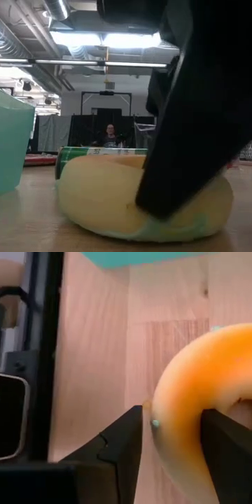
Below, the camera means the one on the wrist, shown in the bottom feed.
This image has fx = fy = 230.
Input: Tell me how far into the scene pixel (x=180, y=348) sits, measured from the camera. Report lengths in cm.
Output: 12 cm
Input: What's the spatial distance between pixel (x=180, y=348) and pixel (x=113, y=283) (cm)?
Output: 6 cm
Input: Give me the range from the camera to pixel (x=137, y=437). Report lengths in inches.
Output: 3 in
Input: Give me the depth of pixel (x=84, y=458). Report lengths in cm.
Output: 6 cm
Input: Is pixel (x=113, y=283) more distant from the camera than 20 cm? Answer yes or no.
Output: no
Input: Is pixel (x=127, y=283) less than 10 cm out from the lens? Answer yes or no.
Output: no
